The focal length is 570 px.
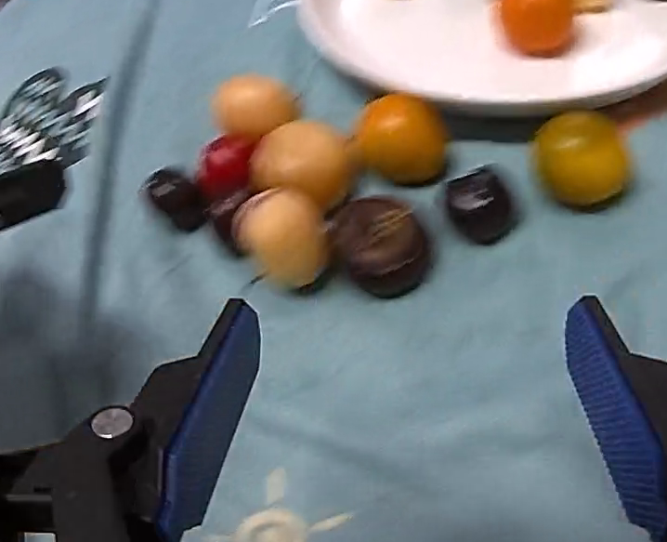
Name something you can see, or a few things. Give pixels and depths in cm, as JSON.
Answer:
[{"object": "white oval plate", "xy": [424, 38], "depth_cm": 30.4}]

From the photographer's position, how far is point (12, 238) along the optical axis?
1.005 feet

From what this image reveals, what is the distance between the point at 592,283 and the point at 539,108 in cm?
8.0

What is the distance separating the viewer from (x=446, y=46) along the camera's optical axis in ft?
0.974

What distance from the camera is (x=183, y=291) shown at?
10.09 inches

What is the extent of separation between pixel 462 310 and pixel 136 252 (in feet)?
0.530

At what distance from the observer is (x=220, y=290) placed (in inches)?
9.93

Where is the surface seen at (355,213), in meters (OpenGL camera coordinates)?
(0.009, 0.023, -0.231)

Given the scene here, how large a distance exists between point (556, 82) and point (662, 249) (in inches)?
4.21

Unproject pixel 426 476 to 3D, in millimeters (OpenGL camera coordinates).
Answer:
(30, -72, -188)

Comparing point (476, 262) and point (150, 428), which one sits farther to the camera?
point (476, 262)

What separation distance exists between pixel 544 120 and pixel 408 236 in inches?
3.69

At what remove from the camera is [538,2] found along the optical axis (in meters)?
0.251

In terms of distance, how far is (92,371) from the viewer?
0.243 metres

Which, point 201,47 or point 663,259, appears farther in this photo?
point 201,47

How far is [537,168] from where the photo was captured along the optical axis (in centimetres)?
22.1

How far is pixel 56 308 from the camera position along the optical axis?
26.9cm

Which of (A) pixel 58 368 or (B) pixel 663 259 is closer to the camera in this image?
(B) pixel 663 259
